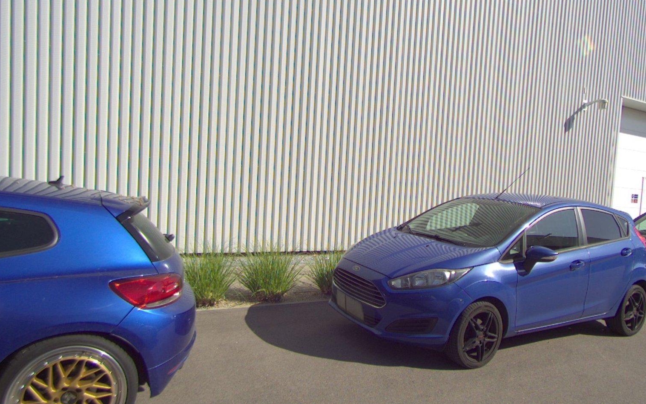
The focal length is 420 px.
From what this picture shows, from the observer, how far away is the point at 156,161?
264 inches

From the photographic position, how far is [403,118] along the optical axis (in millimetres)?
8834

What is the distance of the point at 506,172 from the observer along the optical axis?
10376 mm

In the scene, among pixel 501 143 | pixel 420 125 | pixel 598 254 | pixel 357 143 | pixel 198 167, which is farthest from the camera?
pixel 501 143

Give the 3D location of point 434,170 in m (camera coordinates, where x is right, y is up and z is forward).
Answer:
(2.48, 0.68, 9.30)

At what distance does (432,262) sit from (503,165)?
25.4ft

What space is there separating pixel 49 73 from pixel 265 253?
13.2 ft

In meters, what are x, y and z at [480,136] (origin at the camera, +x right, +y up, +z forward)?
(3.72, 1.49, 9.91)

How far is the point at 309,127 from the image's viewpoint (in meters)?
7.84

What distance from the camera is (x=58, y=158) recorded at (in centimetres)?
605

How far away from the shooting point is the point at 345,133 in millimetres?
8231

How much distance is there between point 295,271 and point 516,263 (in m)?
3.22

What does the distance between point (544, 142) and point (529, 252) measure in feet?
27.8

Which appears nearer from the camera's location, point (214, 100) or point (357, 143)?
point (214, 100)

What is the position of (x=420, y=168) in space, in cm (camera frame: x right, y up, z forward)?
(213, 70, 913)

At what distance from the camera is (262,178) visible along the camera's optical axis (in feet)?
24.6

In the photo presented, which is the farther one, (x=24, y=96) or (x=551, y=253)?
(x=24, y=96)

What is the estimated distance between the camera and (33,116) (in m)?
5.91

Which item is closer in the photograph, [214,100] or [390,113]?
[214,100]

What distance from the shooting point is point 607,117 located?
12.2 metres

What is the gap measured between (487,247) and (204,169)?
4.89 meters

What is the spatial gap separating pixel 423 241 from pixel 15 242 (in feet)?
10.0

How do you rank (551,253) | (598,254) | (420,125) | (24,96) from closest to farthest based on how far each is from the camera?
(551,253) → (598,254) → (24,96) → (420,125)
